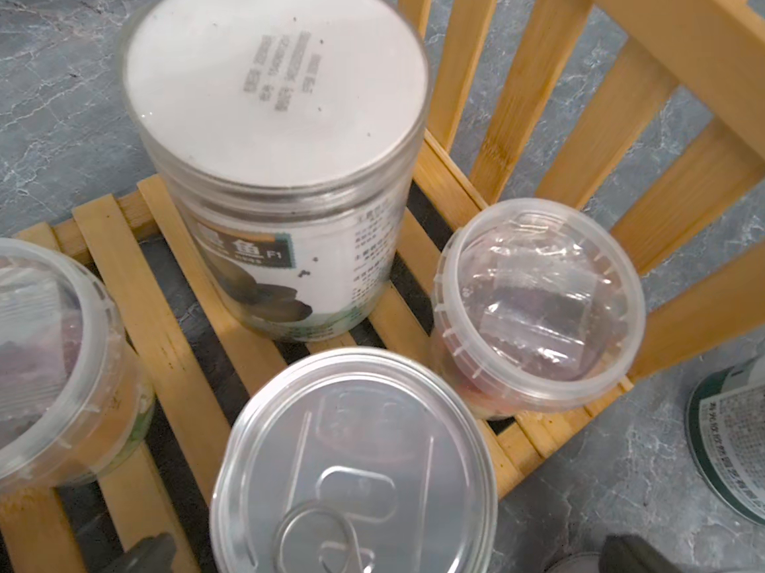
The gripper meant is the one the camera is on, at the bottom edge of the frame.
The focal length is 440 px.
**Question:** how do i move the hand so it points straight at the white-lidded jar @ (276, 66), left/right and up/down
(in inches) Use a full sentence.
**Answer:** The horizontal and vertical correction to target the white-lidded jar @ (276, 66) is 1 inch left and 4 inches up.

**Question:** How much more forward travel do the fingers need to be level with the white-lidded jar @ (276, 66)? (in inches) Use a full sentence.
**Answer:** The approach-axis offset between the TCP and the white-lidded jar @ (276, 66) is 3 inches.

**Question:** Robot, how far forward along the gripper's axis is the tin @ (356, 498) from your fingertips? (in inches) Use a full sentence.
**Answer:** Projected onto the approach axis, the distance from the fingertips to the tin @ (356, 498) comes to 1 inch.

